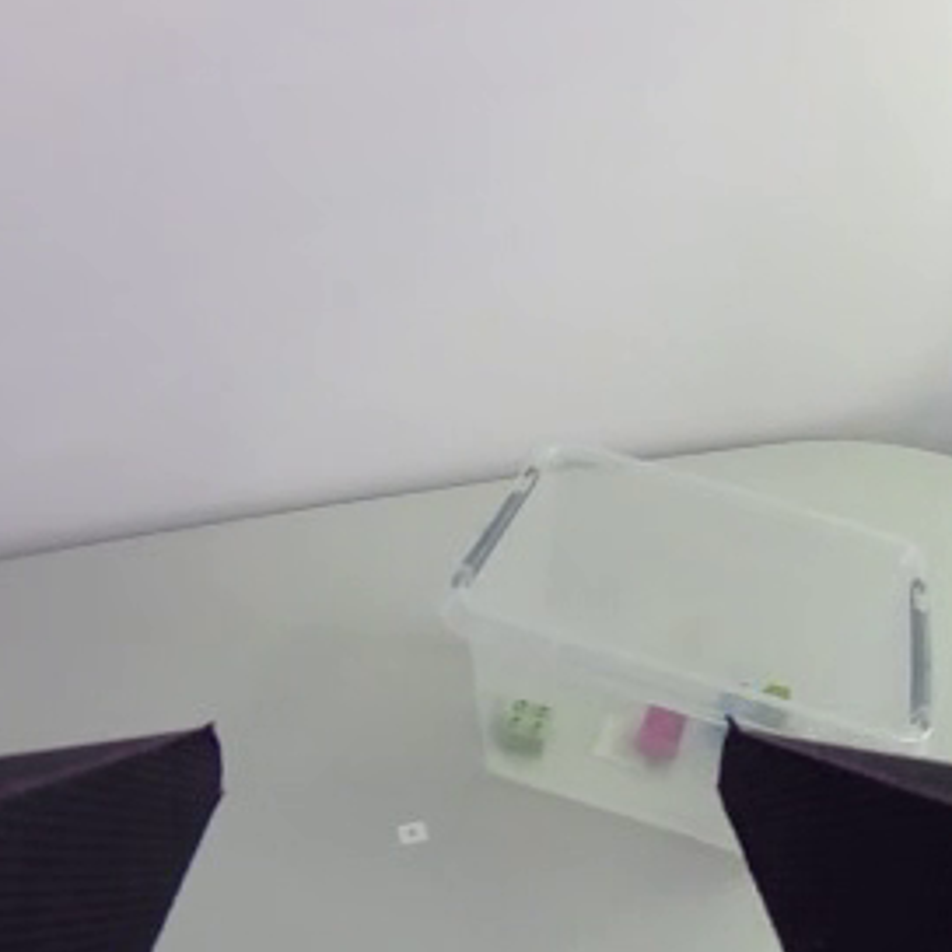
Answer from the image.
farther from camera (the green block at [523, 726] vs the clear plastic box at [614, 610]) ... the clear plastic box
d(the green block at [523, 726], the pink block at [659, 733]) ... 96 mm
